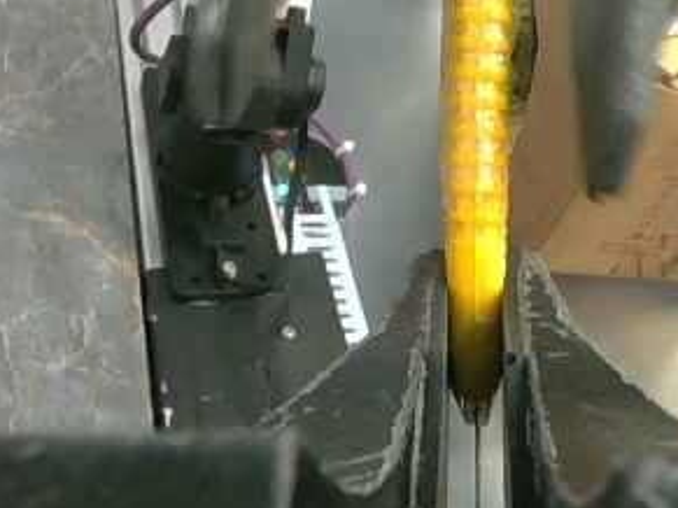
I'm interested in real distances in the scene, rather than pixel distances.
What's the distance between the point at (152, 122) and the point at (227, 45)? Round it.
Answer:
About 55 cm
Find the depth of the point at (362, 140). Round it.
Answer:
About 70 cm
From the camera, how far is the point at (546, 245)? Round it.
Answer:
About 63 cm
